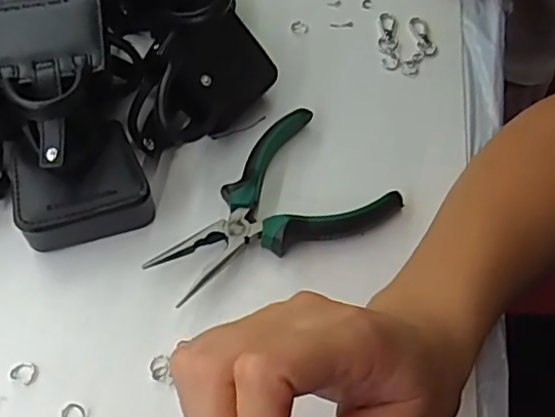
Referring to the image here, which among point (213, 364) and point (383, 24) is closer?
point (213, 364)

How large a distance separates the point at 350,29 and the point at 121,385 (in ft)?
1.044

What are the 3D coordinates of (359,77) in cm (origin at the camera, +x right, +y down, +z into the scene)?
(6.1, -9.8, 45.5)

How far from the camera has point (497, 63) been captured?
459 millimetres

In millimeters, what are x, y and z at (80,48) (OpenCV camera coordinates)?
(-111, -90, 338)

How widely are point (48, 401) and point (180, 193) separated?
14.5cm

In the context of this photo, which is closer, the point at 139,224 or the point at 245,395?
the point at 245,395

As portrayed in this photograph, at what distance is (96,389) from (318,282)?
0.141 metres

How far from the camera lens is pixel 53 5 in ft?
1.127

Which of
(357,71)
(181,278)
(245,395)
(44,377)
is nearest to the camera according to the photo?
(245,395)

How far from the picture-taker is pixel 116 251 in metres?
0.365

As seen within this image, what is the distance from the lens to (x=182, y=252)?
0.353m

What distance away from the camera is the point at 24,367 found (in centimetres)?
32.0

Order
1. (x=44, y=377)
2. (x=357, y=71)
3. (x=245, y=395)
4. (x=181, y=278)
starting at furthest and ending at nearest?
(x=357, y=71)
(x=181, y=278)
(x=44, y=377)
(x=245, y=395)

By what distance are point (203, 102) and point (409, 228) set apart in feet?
0.506

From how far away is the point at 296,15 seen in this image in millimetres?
479

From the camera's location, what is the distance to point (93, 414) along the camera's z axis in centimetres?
31.0

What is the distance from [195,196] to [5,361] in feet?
0.478

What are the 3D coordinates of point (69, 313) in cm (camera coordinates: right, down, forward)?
(-11.9, 6.0, 34.0)

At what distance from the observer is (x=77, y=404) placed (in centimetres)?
31.1

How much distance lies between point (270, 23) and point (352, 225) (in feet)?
0.637

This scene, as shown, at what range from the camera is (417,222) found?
15.20 inches

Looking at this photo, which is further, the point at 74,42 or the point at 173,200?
the point at 173,200
